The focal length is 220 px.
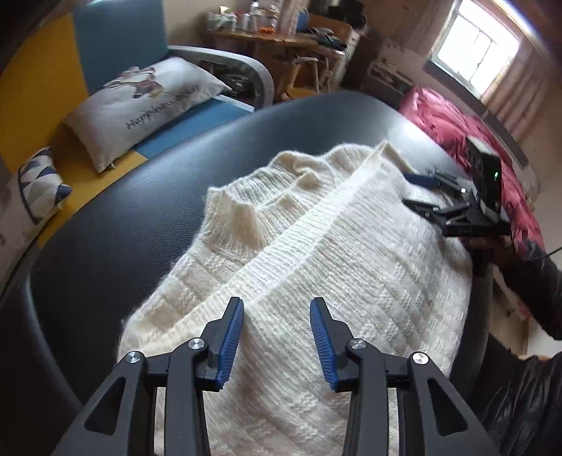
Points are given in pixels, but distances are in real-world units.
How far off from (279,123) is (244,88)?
0.97 meters

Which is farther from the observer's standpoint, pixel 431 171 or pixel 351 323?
pixel 431 171

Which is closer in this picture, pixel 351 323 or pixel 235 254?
pixel 351 323

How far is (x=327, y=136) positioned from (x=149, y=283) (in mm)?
329

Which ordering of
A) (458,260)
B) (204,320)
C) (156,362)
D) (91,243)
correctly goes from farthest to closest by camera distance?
1. (458,260)
2. (91,243)
3. (204,320)
4. (156,362)

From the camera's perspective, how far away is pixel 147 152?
473mm

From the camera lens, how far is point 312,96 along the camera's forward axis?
39.7 centimetres

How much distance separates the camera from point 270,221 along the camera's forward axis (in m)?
0.20

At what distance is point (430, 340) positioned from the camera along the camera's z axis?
0.15 metres

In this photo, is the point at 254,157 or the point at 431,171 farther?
the point at 431,171

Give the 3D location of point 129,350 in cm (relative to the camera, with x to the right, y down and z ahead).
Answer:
(-10.3, 7.4, 11.2)

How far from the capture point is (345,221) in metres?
0.19

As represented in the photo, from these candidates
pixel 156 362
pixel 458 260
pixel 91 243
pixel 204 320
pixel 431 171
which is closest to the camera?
pixel 156 362

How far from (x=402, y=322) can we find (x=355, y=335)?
5.2 cm

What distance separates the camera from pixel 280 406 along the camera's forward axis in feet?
0.35

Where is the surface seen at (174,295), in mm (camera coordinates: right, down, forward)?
(-74, 37, 142)

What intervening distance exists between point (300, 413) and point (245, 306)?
8.1cm

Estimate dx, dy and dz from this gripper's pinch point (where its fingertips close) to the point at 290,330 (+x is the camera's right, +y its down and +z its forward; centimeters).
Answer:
(0.9, 2.0, -0.1)

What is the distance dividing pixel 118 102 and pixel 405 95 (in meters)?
2.46

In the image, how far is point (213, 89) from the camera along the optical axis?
59.9cm

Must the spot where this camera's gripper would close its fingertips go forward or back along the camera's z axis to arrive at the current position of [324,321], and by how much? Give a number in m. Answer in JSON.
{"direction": "back", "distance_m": 0.038}

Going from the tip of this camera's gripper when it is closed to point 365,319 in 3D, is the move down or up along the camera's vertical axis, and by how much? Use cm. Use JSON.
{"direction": "down", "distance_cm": 2.1}

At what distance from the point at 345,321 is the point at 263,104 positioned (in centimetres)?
69.2

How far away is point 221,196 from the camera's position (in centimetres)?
18.4

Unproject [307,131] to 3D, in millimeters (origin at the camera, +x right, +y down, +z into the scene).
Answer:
(50, -184, 311)

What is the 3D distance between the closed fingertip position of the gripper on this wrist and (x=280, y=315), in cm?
1.2

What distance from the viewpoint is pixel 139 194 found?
0.651 ft
